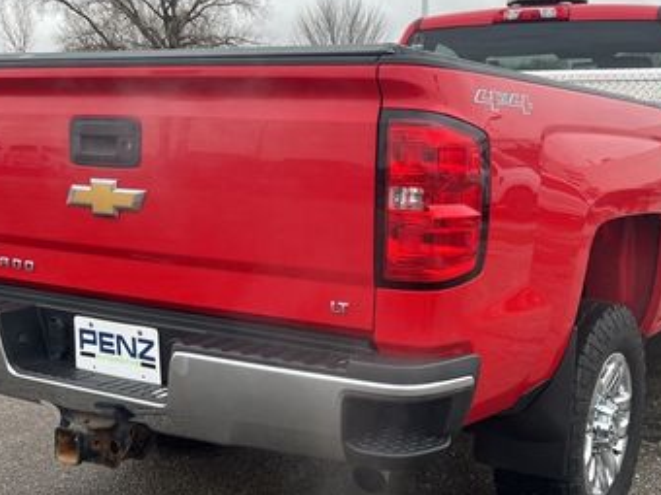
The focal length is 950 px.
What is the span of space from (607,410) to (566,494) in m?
0.41

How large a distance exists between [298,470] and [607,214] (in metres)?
1.69

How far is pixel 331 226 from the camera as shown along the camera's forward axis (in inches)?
91.0

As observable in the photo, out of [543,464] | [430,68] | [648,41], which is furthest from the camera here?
[648,41]

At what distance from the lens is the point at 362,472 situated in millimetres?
2660

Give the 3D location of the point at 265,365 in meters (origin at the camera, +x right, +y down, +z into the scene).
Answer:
(-0.16, 0.29, 2.31)

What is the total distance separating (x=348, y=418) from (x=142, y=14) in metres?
43.4

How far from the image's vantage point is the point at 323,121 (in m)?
2.31

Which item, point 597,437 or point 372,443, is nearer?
point 372,443

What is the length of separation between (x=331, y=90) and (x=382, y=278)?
0.47 meters

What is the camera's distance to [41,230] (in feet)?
9.47

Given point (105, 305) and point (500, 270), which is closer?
point (500, 270)

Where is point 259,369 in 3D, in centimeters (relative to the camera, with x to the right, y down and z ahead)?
(-17, 29, 230)

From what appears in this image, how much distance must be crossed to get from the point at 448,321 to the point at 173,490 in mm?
1790

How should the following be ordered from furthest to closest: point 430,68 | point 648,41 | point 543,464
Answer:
point 648,41
point 543,464
point 430,68

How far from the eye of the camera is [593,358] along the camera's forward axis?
9.33 feet

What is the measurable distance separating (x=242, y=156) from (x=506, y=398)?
95 cm

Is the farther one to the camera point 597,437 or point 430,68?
point 597,437

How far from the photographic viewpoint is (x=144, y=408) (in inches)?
101

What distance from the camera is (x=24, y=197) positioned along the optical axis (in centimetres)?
289

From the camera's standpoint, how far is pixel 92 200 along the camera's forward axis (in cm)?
271

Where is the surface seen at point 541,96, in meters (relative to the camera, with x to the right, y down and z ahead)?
(0.56, -0.40, 2.50)

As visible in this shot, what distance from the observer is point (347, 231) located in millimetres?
2291
